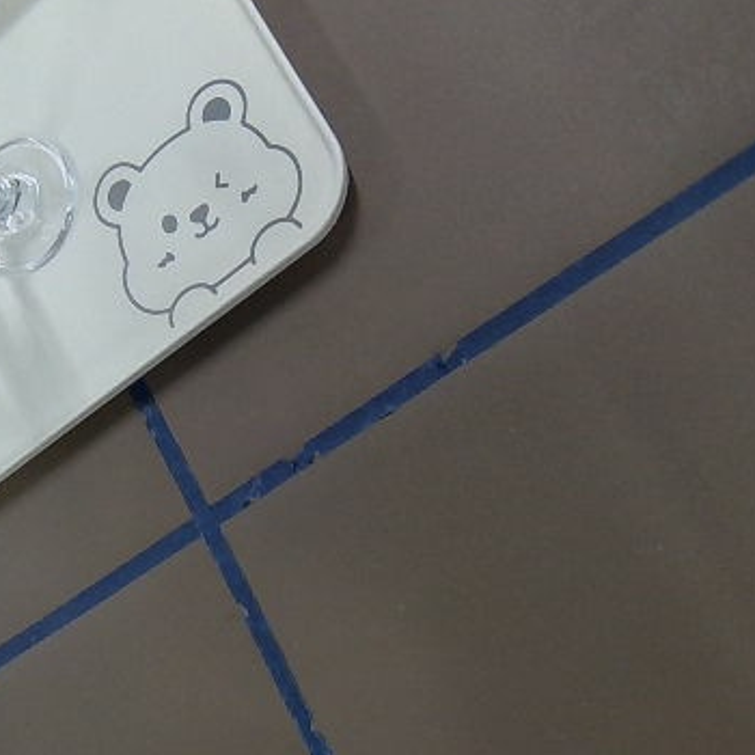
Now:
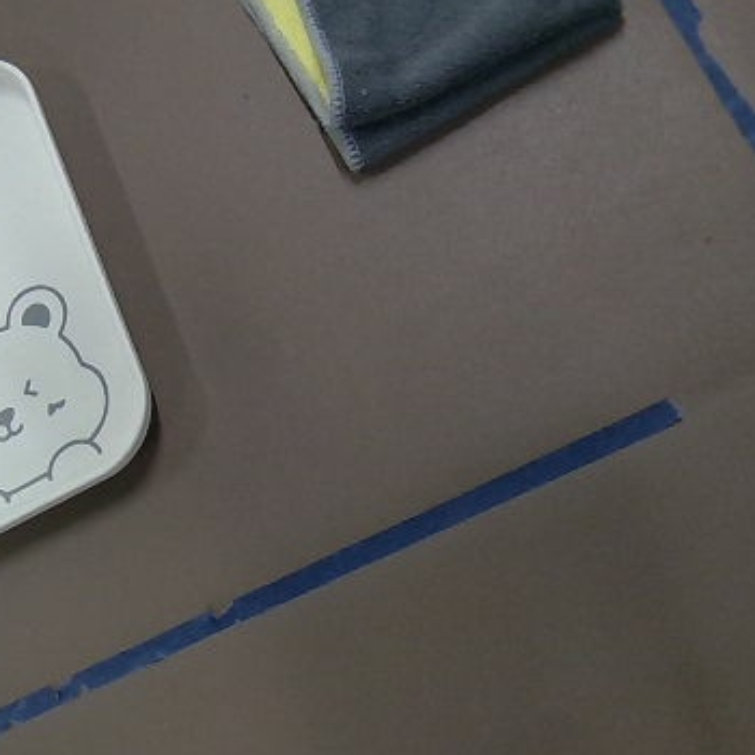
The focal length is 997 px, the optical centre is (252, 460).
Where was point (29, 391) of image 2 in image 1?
[219, 184]
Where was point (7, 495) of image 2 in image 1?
[213, 287]
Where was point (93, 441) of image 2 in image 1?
[292, 217]
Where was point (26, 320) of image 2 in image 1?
[207, 116]
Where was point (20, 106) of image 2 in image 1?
out of view
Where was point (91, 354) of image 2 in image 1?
[277, 135]
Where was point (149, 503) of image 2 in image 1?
[357, 266]
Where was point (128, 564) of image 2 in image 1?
[344, 328]
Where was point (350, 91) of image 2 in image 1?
out of view
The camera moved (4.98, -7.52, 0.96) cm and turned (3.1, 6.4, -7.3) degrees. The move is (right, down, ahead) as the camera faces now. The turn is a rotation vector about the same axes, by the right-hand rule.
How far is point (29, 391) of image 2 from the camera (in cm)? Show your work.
In image 1: (219, 184)
Lens distortion: small
With the camera's turn undone = (219, 184) rotated by (-3.1, -6.4, 7.3) degrees = (140, 230)
Disparity in y = 230 − 391 = -161 px
Pixels from centre = 230 − 460 = -230 px
Depth = (focal length × move down − pixels from centre × move ahead) / disparity = (997 × (-7.52) − (-230) × 0.96) / (-161) = (-7497.44 − (-220.8)) / (-161) = -7276.64 / (-161) = 45.2 cm
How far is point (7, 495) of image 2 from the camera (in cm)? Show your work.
In image 1: (213, 287)
Lens distortion: small
With the camera's turn undone = (213, 287) rotated by (-3.1, -6.4, 7.3) degrees = (121, 330)
Disparity in y = 330 − 495 = -165 px
Pixels from centre = 330 − 460 = -130 px
Depth = (focal length × move down − pixels from centre × move ahead) / disparity = (997 × (-7.52) − (-130) × 0.96) / (-165) = (-7497.44 − (-124.8)) / (-165) = -7372.64 / (-165) = 44.7 cm
